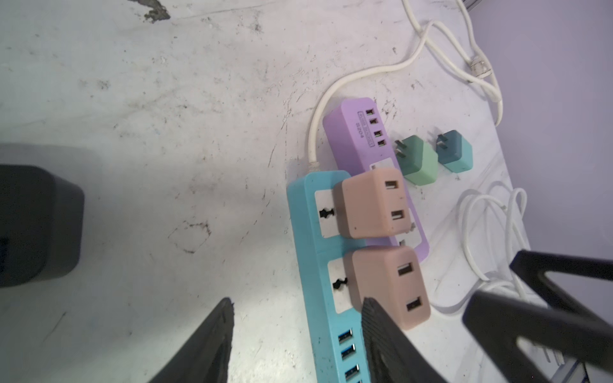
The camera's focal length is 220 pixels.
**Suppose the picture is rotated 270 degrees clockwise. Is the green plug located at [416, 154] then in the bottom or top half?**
top

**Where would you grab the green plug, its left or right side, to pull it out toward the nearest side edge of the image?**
right

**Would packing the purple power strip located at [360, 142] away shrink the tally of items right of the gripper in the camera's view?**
yes

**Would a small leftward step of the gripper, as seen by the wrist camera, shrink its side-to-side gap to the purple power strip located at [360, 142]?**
no

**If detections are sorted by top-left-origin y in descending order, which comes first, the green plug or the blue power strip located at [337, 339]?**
the blue power strip

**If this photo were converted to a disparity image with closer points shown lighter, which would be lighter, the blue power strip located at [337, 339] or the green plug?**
the blue power strip

